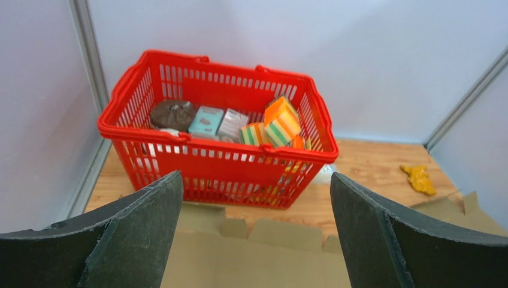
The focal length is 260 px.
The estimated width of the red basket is 44cm.
